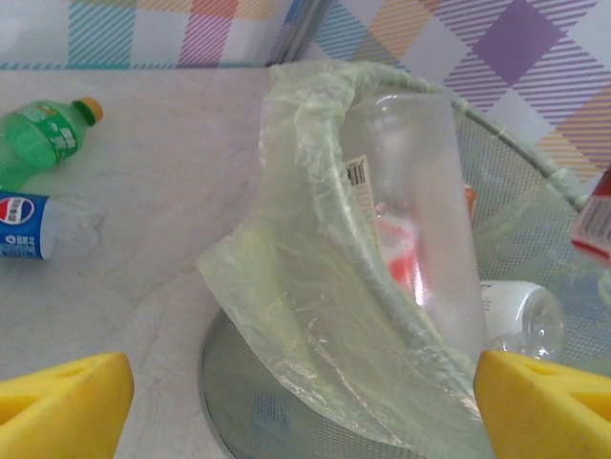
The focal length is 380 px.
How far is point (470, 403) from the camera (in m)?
0.124
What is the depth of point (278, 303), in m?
0.171
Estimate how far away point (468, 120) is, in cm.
30.4
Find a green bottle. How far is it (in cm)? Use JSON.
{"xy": [43, 133], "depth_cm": 36.4}
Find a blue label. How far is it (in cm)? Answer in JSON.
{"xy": [22, 210], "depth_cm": 31.0}
